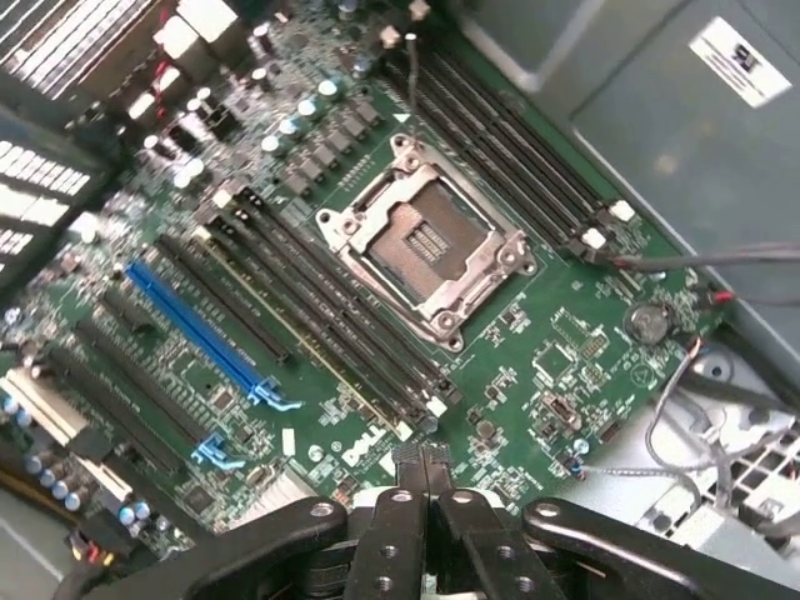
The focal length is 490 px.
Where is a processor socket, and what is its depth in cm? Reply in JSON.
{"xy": [423, 238], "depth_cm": 25.6}
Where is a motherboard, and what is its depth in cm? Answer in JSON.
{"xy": [338, 268], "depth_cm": 25.7}
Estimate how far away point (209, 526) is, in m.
0.257
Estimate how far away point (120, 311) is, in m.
0.249
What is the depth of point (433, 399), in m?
0.242
